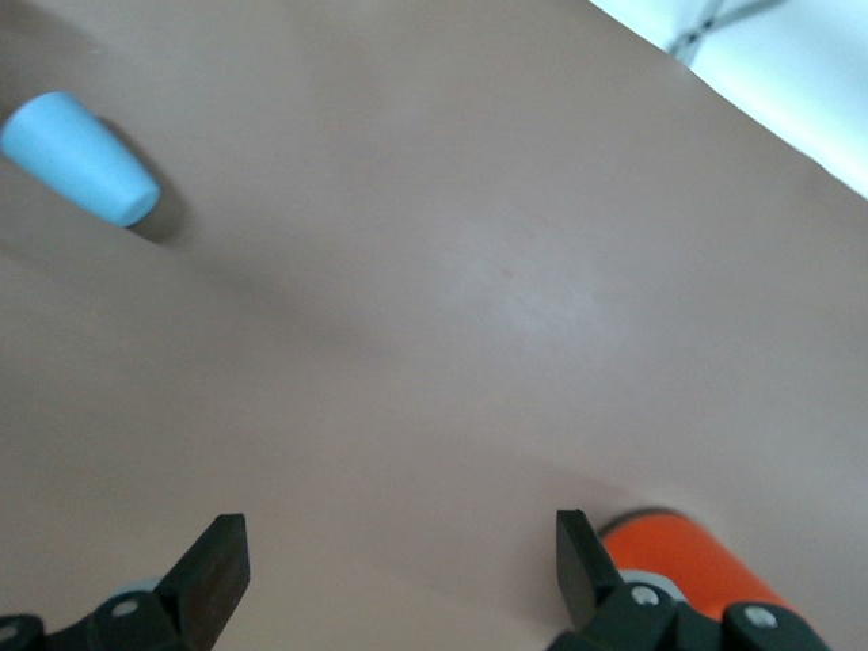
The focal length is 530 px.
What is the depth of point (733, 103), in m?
0.550
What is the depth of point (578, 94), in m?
0.533
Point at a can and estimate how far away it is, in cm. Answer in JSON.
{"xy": [678, 549], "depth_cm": 52.7}
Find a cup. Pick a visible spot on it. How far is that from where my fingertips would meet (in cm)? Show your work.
Where the fingertips would meet: at (402, 518), depth ≈ 16.4 cm
Cup: at (80, 159), depth ≈ 41.0 cm
Forward = object depth - fingertip depth = 41.0 - 16.4 = 24.6 cm
Right of the fingertips ≈ -27.0 cm
Down from the fingertips ≈ -19.2 cm
Straight-line distance = √(forward² + right² + down²) = √(24.6² + (-27.0)² + (-19.2)²) = 41.3 cm
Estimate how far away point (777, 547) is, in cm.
63.8
